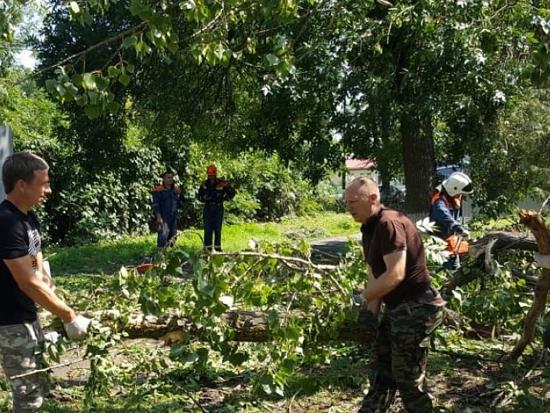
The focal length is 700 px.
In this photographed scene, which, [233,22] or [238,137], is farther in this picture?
[238,137]

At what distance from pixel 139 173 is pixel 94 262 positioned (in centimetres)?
524

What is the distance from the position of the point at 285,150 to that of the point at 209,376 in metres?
6.95

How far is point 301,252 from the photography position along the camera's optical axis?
4301 millimetres

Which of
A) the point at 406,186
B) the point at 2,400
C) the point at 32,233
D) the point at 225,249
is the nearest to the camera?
the point at 32,233

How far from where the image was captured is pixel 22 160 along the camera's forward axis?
339 cm

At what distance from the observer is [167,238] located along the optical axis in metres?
12.7

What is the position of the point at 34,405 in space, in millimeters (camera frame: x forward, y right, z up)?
(3342, -1173, -968)

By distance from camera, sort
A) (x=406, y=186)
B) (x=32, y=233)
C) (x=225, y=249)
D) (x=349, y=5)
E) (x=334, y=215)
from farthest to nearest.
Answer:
(x=334, y=215), (x=225, y=249), (x=406, y=186), (x=349, y=5), (x=32, y=233)

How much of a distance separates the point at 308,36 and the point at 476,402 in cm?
687

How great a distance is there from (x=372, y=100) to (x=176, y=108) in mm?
3430

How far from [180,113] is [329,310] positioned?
27.6 feet

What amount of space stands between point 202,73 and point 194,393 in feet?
24.0

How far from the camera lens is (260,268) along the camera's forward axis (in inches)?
162

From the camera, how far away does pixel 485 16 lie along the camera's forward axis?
9.93m

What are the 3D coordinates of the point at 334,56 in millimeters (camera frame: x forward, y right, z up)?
(10172, 853, 2135)

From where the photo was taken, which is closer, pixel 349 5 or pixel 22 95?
pixel 349 5

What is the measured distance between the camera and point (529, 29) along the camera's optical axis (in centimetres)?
799

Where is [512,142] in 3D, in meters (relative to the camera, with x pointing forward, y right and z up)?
(12.98, 4.30, 1.15)

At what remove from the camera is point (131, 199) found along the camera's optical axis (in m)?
17.5

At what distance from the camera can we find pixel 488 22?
31.7 feet

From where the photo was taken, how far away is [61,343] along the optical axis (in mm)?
3392

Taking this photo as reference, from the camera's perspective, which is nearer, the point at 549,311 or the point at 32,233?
the point at 32,233
